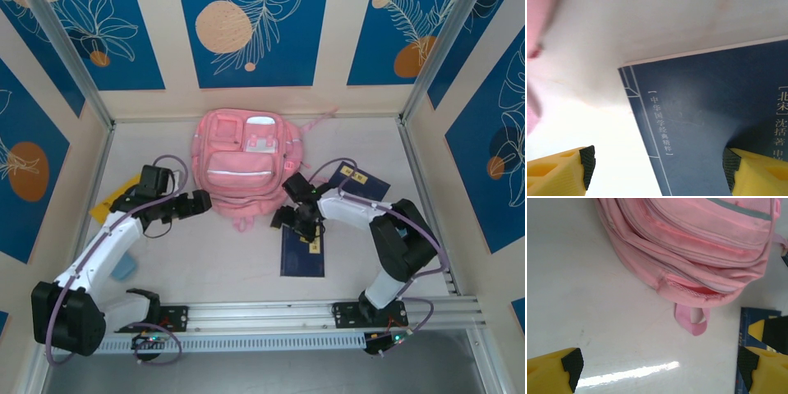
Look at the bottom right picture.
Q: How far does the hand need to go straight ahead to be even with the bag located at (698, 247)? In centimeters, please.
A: 13.4 cm.
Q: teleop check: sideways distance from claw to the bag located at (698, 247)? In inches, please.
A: 1.9 in right.
